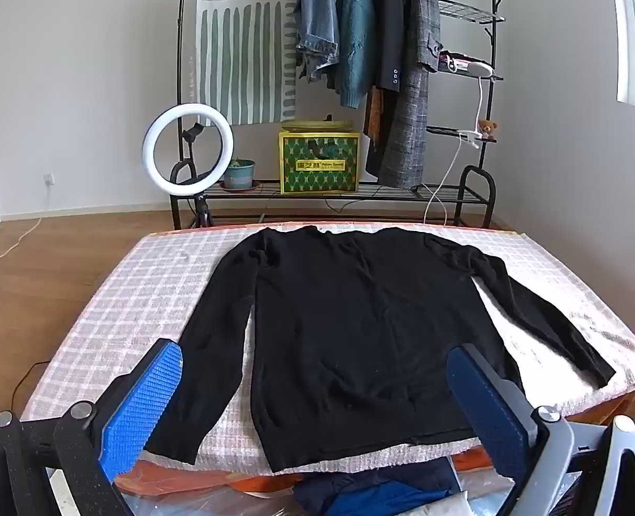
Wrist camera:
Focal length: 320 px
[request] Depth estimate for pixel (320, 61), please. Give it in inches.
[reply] 37.7
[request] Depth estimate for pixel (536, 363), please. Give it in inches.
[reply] 16.5
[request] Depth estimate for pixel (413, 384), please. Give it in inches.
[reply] 15.7
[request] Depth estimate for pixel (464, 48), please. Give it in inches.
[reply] 57.0
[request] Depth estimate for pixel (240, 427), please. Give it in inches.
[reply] 13.7
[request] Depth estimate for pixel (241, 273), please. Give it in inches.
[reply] 24.8
